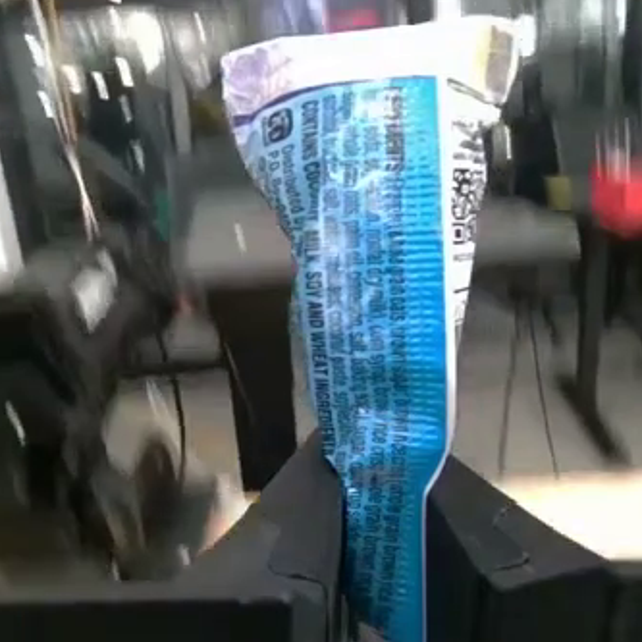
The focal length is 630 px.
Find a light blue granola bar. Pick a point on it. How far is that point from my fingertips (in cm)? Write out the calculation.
Where the fingertips would meet: pixel (363, 449), depth ≈ 10.9 cm
Light blue granola bar: pixel (373, 245), depth ≈ 7.8 cm
Forward = object depth - fingertip depth = 7.8 - 10.9 = -3.1 cm
Right of the fingertips ≈ -0.2 cm
Down from the fingertips ≈ -3.1 cm
Total distance = √(forward² + right² + down²) = √((-3.1)² + (-0.2)² + (-3.1)²) = 4.4 cm
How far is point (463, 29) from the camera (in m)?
0.08
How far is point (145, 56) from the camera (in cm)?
307.7
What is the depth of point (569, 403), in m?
2.40
